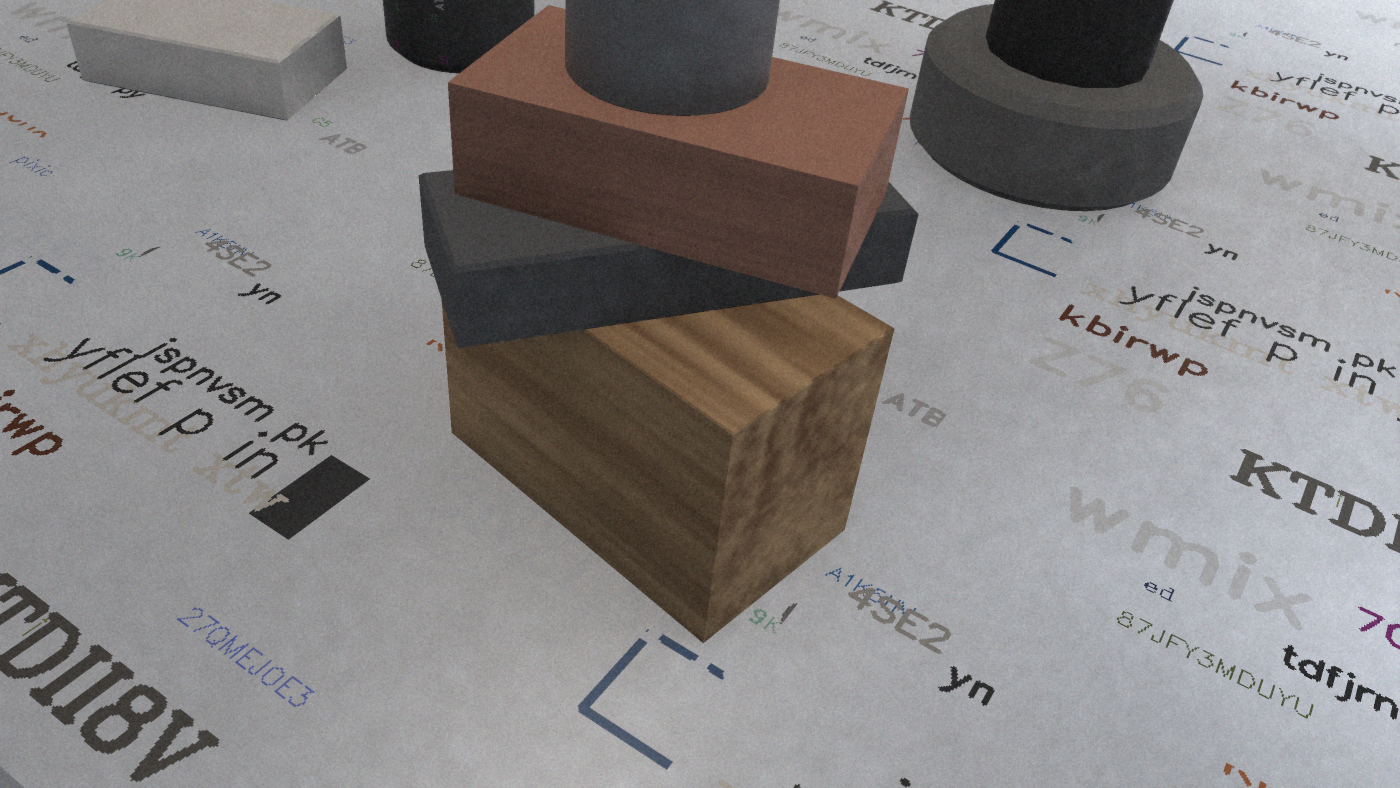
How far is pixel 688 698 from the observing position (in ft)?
0.69

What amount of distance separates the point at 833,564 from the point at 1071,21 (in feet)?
0.65

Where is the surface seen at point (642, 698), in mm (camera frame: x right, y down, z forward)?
(-11, 56, 210)

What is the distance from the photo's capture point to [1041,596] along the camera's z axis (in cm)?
23.7

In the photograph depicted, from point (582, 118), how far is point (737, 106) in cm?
2.6

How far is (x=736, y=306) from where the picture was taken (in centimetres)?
21.0

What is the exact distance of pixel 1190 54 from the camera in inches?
18.50

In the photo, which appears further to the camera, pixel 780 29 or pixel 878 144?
pixel 780 29

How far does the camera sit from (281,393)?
0.869ft

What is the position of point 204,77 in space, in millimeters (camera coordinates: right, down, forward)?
(-157, -100, 359)

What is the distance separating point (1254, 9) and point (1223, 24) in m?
0.03

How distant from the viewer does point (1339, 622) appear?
239 millimetres

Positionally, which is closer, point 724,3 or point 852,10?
point 724,3

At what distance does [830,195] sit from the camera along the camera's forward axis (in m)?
0.17

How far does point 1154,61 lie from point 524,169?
0.26 meters

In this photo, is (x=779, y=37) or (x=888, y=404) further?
(x=779, y=37)

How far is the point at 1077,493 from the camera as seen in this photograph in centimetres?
26.2
